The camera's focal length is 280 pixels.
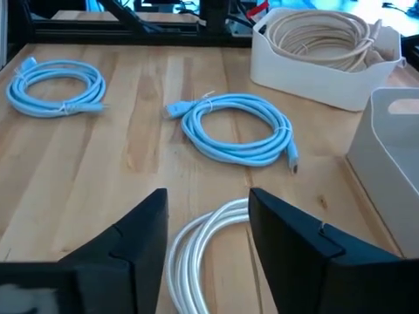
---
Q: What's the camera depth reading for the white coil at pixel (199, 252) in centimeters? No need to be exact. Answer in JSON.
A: {"answer_cm": 24}
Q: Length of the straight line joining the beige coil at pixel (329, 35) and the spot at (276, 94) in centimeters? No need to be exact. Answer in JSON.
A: {"answer_cm": 13}
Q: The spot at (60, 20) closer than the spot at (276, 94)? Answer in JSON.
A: {"answer": false}
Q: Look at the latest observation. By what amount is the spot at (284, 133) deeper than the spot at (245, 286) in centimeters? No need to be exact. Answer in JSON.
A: {"answer_cm": 11}
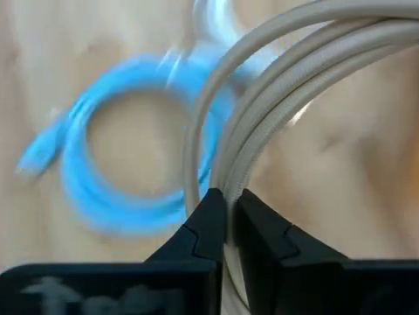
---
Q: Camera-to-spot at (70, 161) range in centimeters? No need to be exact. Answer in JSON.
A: {"answer_cm": 22}
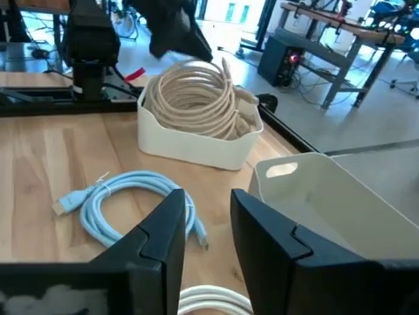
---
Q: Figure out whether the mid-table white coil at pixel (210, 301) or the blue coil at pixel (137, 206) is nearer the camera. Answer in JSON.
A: {"answer": "mid-table white coil"}
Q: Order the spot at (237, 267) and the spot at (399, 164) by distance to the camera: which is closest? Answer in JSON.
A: {"answer": "spot at (237, 267)"}
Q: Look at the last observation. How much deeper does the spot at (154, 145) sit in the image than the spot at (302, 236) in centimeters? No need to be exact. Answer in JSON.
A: {"answer_cm": 37}
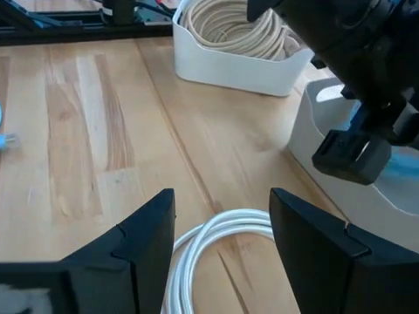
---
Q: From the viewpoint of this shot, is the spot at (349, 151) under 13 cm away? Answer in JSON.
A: {"answer": false}
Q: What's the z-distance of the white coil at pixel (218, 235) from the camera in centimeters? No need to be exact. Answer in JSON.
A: {"answer_cm": 25}
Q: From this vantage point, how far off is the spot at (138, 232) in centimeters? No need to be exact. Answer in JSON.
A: {"answer_cm": 7}
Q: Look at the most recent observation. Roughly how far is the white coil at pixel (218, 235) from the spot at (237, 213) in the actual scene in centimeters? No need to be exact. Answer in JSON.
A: {"answer_cm": 3}
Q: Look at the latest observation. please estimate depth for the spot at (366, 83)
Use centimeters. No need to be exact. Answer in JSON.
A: {"answer_cm": 22}
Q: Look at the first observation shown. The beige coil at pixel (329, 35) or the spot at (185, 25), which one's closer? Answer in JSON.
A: {"answer": "beige coil at pixel (329, 35)"}
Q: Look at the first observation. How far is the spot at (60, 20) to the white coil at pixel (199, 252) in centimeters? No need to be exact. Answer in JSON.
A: {"answer_cm": 55}
